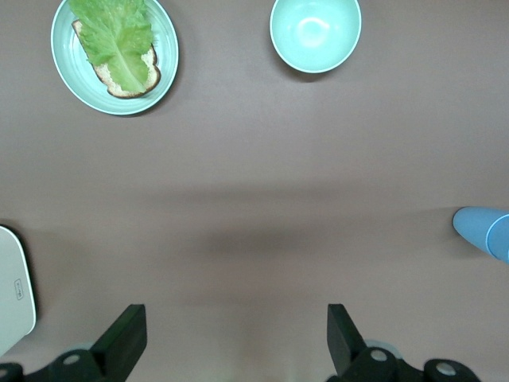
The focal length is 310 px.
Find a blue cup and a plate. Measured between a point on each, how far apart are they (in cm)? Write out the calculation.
Blue cup: pixel (483, 226), depth ≈ 48.9 cm
Plate: pixel (315, 33), depth ≈ 49.2 cm
Offset in the image plane ≈ 40.9 cm
Depth offset = 49.2 - 48.9 = 0.3 cm
Distance = √(offset in the image plane² + depth offset²) = √(40.9² + 0.3²) = 40.9 cm
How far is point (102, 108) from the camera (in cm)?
50.8
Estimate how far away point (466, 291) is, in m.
0.607
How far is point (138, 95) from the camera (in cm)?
51.0
